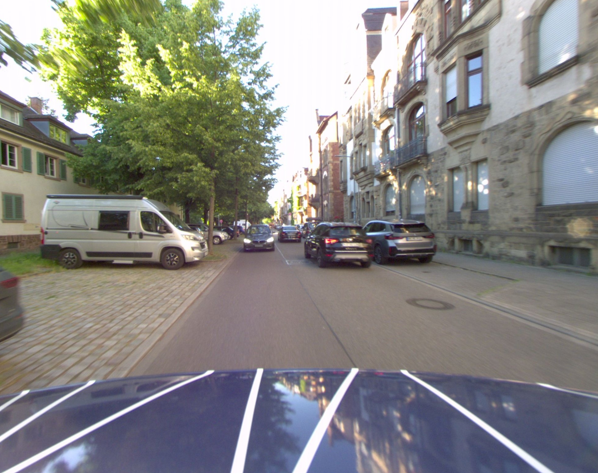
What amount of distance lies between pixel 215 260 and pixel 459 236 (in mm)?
10130

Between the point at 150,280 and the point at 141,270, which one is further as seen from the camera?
the point at 141,270

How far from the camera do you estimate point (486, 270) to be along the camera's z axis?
9629 mm

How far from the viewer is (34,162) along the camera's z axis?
1440 centimetres

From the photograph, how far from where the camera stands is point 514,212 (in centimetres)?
1006

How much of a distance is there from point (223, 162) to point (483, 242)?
1012 centimetres

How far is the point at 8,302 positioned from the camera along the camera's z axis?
2716mm

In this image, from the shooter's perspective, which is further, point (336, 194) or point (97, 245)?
point (336, 194)

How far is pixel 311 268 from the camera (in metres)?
10.3

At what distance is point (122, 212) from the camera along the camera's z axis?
8.52 m

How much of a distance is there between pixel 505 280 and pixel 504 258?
8.15 feet

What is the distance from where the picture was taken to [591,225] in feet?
26.2

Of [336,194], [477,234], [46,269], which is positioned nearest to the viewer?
[46,269]

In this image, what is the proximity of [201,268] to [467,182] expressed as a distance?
11.0 m

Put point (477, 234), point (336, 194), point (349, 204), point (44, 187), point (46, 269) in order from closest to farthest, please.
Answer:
point (46, 269), point (477, 234), point (44, 187), point (349, 204), point (336, 194)

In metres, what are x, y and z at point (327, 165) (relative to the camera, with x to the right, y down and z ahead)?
(3.19, -8.82, 35.54)

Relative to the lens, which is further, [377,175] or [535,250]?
[377,175]

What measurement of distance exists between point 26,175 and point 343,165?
24.3m

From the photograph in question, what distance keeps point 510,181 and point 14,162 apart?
26.5m

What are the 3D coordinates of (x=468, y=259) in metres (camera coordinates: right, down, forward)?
(6.42, 0.86, 12.01)

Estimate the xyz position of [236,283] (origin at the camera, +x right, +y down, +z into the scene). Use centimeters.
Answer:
(-186, 135, 796)

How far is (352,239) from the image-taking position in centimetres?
876

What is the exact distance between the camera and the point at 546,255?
9.02 metres
